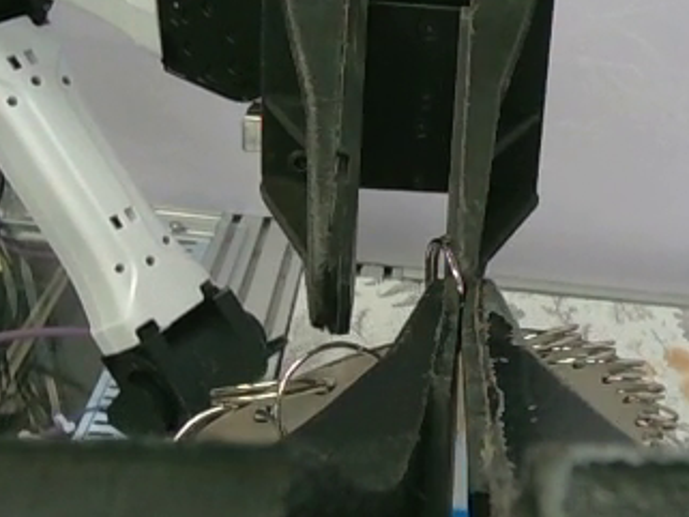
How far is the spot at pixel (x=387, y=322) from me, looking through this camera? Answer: Looks like 74.6 cm.
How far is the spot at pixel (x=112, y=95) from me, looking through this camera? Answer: Looks like 79.4 cm.
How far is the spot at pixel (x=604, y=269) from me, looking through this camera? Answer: Looks like 84.8 cm.
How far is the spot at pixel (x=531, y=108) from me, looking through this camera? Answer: Looks like 20.6 cm.
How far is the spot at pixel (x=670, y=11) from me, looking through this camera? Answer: Looks like 67.4 cm.
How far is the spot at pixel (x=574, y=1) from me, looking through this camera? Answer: Looks like 68.0 cm.
